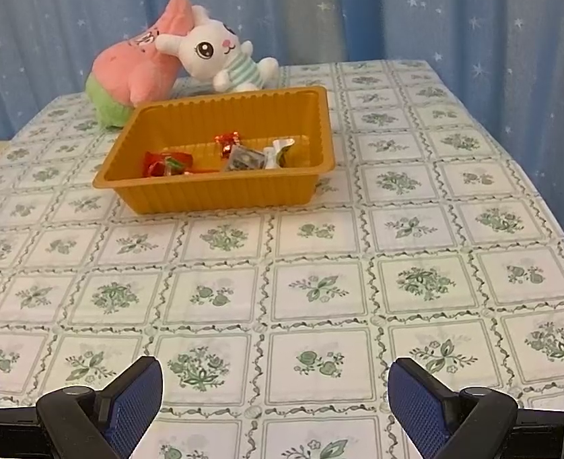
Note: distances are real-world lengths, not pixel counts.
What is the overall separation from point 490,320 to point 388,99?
0.482m

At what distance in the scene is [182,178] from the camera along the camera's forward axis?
1.749 ft

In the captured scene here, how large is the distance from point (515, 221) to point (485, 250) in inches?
2.68

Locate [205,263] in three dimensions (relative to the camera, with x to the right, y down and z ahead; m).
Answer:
(-0.078, 0.035, 0.512)

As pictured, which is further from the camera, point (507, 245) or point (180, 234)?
point (180, 234)

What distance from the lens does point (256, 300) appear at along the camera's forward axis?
46.1cm

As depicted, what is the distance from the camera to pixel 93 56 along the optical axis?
1.169m

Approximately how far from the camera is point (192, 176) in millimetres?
534

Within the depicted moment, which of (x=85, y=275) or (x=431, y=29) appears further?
(x=431, y=29)

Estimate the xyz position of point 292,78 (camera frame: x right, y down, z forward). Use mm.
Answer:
(20, -282, 915)

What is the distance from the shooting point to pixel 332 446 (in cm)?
33.3

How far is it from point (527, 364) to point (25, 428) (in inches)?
15.12

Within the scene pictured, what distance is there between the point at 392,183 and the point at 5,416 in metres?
0.555

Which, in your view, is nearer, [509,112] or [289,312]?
[289,312]

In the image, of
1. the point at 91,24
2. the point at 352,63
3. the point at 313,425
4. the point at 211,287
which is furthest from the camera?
the point at 91,24

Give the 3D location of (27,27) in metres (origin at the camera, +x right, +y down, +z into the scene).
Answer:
(-0.694, -0.558, 1.177)

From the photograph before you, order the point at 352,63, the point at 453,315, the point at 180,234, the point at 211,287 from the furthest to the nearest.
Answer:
the point at 352,63, the point at 180,234, the point at 211,287, the point at 453,315

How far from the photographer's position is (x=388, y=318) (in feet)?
1.399

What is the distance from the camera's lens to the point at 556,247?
470mm

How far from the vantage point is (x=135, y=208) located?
59.1 cm

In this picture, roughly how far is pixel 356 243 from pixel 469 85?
0.696 metres

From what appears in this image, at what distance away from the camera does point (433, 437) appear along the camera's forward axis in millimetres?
94

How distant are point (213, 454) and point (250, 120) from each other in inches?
18.74
